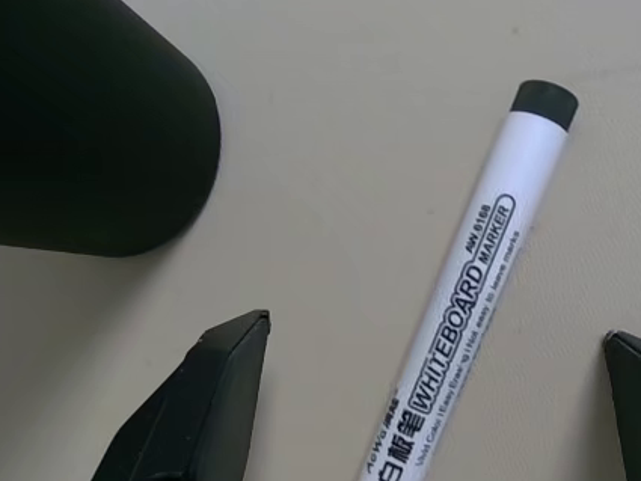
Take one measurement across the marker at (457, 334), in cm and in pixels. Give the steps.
True size ≈ 1.4 cm
Edge pixels: (422, 320), (478, 343)
Size in pixels = sqrt((478 - 422)^2 + (343 - 320)^2) = 61 px
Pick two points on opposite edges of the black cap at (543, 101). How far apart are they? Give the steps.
True size ≈ 1.3 cm
Edge pixels: (518, 92), (575, 112)
Size in pixels = sqrt((575 - 518)^2 + (112 - 92)^2) = 60 px
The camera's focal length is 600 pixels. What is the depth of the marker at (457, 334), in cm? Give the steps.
Depth = focal length * true size / size in pixels = 600 * 1.4 / 61 = 13.8 cm
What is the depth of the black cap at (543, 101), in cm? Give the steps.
Depth = focal length * true size / size in pixels = 600 * 1.3 / 60 = 13.0 cm
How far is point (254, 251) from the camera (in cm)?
15.7
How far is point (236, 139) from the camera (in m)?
0.16
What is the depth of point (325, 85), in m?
0.15
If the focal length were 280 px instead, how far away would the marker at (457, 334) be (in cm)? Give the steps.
Depth = focal length * true size / size in pixels = 280 * 1.4 / 61 = 6.4 cm
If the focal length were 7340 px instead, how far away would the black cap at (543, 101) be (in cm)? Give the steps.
Depth = focal length * true size / size in pixels = 7340 * 1.3 / 60 = 159.0 cm
